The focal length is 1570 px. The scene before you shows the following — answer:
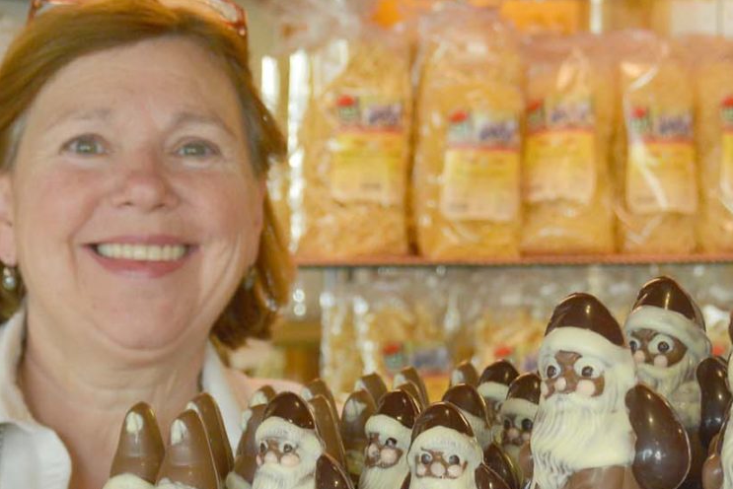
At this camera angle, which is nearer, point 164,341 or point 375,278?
point 164,341

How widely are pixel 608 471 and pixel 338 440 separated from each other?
213 millimetres

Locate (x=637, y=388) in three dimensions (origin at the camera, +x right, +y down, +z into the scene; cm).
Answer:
(12, 6, 67)

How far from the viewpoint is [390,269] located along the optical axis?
7.49ft

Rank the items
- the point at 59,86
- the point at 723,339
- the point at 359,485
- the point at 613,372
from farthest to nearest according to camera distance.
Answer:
1. the point at 723,339
2. the point at 59,86
3. the point at 359,485
4. the point at 613,372

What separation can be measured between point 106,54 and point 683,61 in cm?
111

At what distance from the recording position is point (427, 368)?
2.27 m

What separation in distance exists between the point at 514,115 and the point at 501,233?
0.54ft

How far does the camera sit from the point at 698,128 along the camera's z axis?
2291mm

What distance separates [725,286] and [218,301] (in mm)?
1112

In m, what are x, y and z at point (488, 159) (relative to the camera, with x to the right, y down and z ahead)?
(0.17, -0.12, 2.20)

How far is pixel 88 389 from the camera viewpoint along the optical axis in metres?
1.47

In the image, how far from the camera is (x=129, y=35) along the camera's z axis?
1428mm

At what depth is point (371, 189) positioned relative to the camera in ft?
7.17

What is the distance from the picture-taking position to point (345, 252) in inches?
85.9

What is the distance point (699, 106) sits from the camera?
2.29 meters

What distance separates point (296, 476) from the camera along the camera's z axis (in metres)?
0.77

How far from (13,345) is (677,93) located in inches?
44.6

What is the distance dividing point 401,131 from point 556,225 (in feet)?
0.86

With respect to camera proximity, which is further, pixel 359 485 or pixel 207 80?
pixel 207 80

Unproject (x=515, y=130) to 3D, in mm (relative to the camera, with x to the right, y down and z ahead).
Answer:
(209, -159, 2216)

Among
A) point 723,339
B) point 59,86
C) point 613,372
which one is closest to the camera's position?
point 613,372
